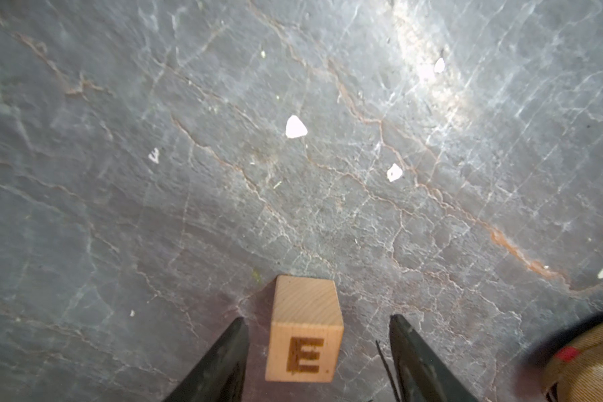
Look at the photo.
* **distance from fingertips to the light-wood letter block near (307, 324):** 0.6 cm
